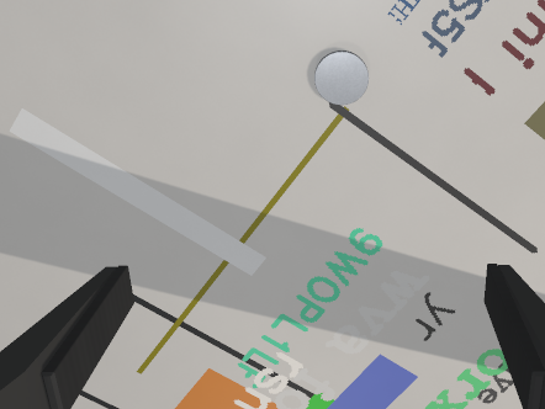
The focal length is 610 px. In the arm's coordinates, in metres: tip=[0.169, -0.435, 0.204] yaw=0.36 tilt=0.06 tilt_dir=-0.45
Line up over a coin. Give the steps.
Coin: at (342, 78)
Going straight down, the gripper lands at: (314, 115)
Error right in the picture ≈ 0.011 m
Error up in the picture ≈ 0.014 m
Picture right, in the arm's axes = (cos(yaw), sin(yaw)) = (cos(0.36), sin(0.36)) = (0.936, 0.352)
Picture up, in the arm's axes = (-sin(yaw), cos(yaw)) = (-0.352, 0.936)
Move = error right * picture right + error up * picture up = 0.011 * (0.936, 0.352) + 0.014 * (-0.352, 0.936) = (0.005, 0.017) m
New position = tip + move = (0.169, -0.435) + (0.005, 0.017) = (0.174, -0.418) m
Length of the move = sqrt(0.005^2 + 0.017^2) = 0.018 m
Lined up already (within 0.02 m)? 0.018 < 0.02, so yes
